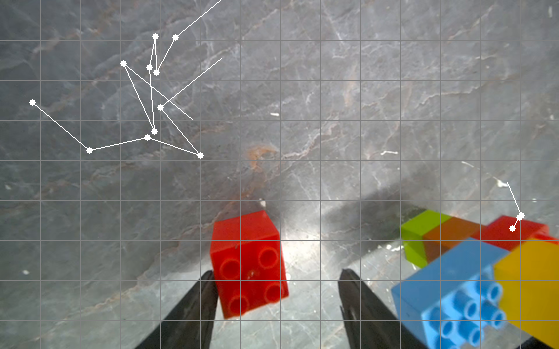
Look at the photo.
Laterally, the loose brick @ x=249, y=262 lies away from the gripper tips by 1.3 centimeters to the left.
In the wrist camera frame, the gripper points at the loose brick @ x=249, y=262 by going up.
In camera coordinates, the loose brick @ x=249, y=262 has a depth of 8.8 centimeters.
